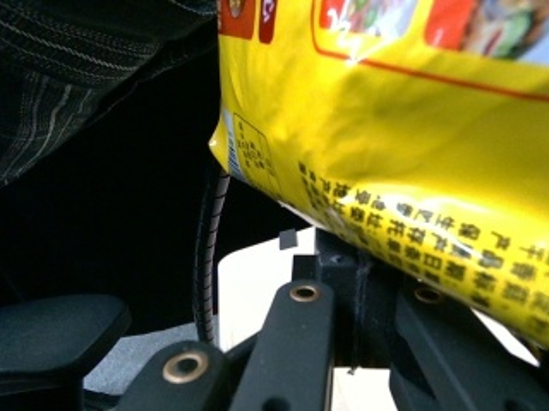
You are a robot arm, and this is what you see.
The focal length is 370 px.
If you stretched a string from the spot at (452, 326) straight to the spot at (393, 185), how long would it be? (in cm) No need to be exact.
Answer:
3 centimetres
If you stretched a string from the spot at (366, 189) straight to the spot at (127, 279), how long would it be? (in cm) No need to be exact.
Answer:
102 centimetres
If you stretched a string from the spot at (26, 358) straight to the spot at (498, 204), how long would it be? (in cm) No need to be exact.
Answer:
31 centimetres
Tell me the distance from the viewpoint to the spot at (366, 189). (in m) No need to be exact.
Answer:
The depth is 0.06 metres.
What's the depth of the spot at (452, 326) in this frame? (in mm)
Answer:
64 millimetres, roughly.
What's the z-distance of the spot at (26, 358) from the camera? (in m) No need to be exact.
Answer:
Close to 0.27 metres.
